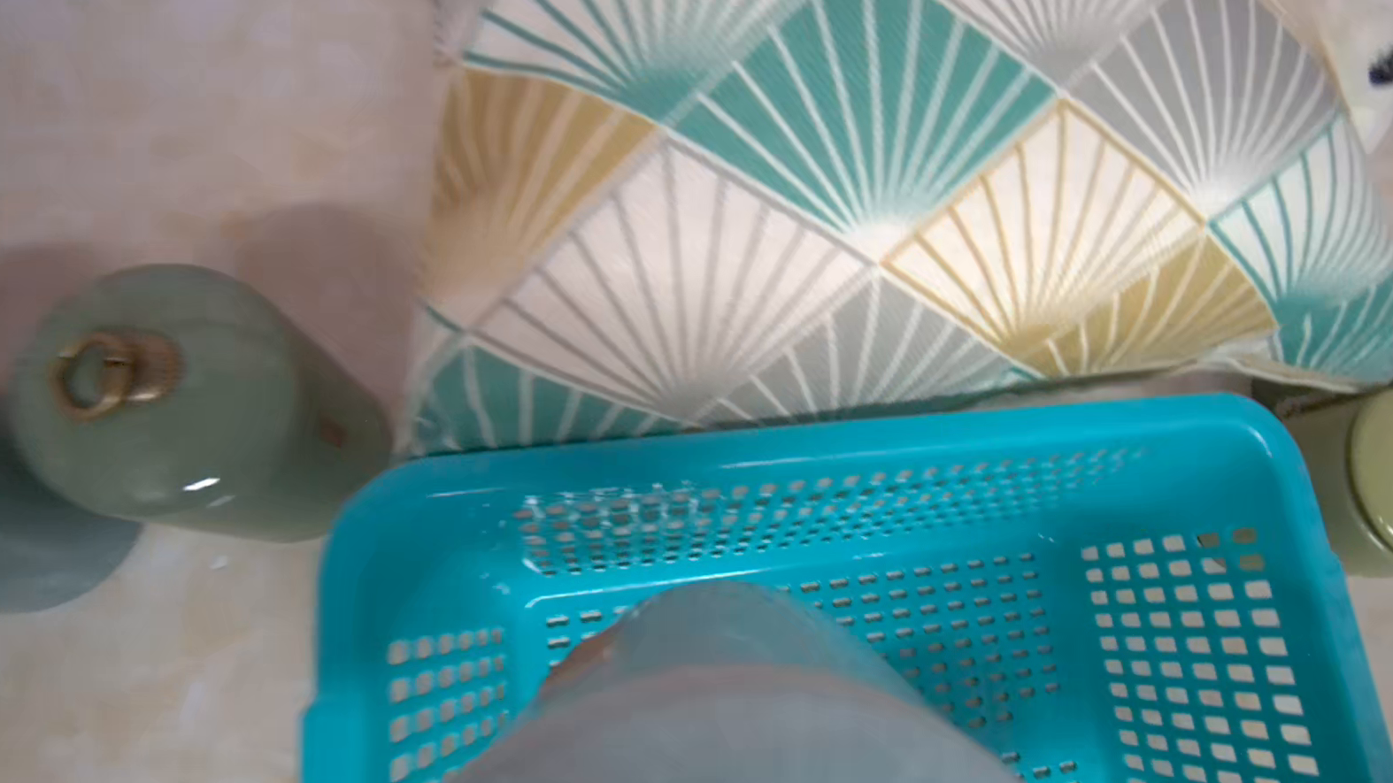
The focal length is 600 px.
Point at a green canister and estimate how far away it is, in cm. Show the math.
Location: (188, 418)
Endpoints: (185, 526), (224, 275)
Size in the image = sqrt((224 - 185)**2 + (526 - 275)**2) = 254 px
Real size ~ 7.7 cm
Distance from the camera = focal length * real size / size in the image = 600 * 7.7 / 254 = 18.2 cm
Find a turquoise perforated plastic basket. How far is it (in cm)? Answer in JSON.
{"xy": [1084, 565], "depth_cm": 31.1}
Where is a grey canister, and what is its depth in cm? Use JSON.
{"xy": [22, 543], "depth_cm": 20.4}
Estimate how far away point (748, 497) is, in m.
0.217
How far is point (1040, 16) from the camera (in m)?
0.178
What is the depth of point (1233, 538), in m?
0.252
